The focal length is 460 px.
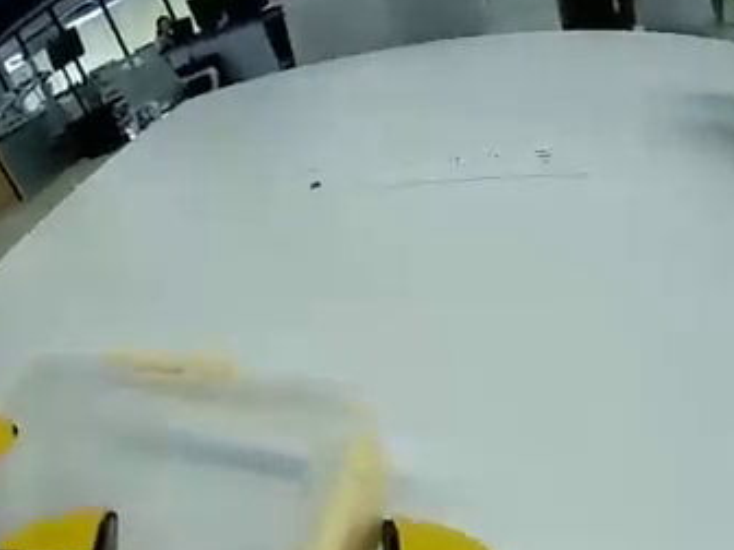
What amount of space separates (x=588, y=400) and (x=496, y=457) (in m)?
0.054

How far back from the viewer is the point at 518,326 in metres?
0.243

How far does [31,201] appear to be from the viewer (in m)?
3.682

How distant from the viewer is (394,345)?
0.822 feet

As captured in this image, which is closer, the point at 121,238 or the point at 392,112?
the point at 121,238

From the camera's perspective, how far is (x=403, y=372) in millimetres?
236

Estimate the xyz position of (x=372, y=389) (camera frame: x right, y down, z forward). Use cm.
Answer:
(0.4, 5.8, 23.0)

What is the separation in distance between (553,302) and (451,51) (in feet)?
2.203

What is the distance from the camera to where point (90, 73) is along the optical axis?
4518mm

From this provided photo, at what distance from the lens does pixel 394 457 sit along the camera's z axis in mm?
196

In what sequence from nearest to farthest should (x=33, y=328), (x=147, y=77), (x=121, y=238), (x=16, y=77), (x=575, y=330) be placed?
(x=575, y=330), (x=33, y=328), (x=121, y=238), (x=147, y=77), (x=16, y=77)

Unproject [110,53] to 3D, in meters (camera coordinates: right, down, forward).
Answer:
(-3.071, -2.949, 4.726)

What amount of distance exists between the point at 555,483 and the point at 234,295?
24.4cm

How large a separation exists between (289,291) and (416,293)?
8.7 cm

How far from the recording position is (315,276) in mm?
316

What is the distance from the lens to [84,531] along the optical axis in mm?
77

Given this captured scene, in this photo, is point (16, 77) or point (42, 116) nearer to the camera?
point (42, 116)

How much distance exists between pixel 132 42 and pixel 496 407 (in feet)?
20.130

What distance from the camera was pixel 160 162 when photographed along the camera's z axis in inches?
25.44

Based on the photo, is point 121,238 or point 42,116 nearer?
point 121,238

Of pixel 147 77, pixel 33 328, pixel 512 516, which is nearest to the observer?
pixel 512 516

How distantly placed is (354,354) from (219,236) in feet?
0.677

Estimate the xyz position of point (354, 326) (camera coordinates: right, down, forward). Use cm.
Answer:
(-0.7, 3.0, 26.9)
